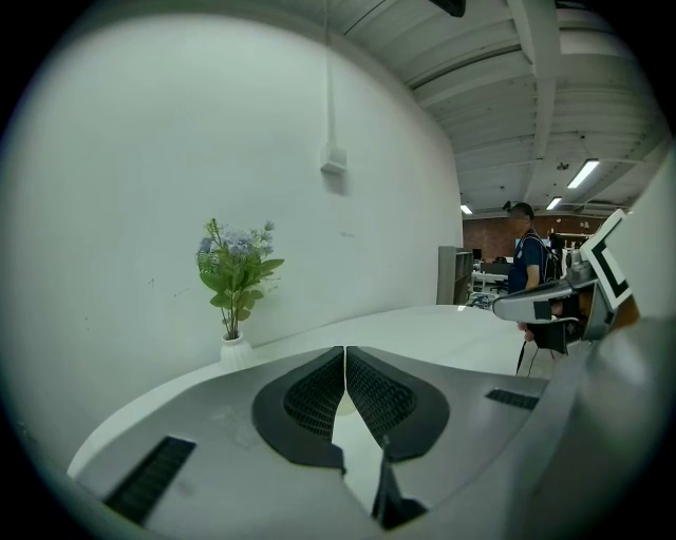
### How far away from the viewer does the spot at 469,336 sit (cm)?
I'd estimate 38.0 centimeters.

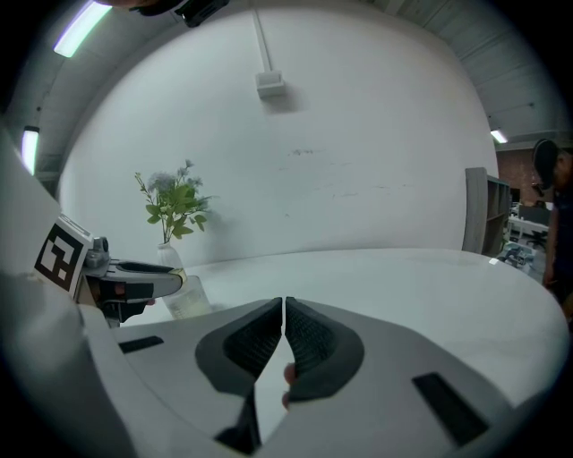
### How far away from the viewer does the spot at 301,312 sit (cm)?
I'd estimate 8.4 centimeters.

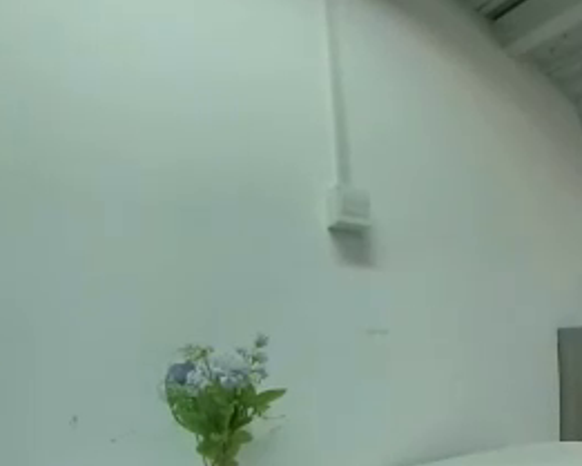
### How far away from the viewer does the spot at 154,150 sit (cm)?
I'd estimate 60.8 centimeters.

